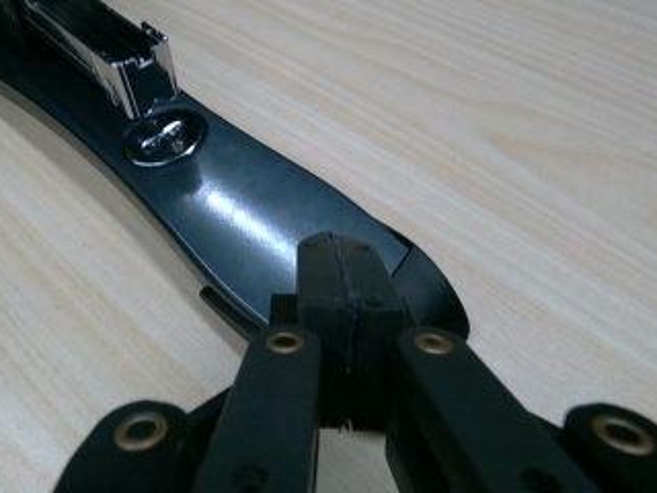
- Distance of the round metal anvil at (x=163, y=136) from the lens? Roughly is fine.
- roughly 14 cm
- distance from camera to the chrome magazine at (x=105, y=48)? Roughly is fine.
- roughly 12 cm
- Along the viewing direction, how far away is the surface at (x=99, y=321)? Roughly is fine.
- roughly 12 cm
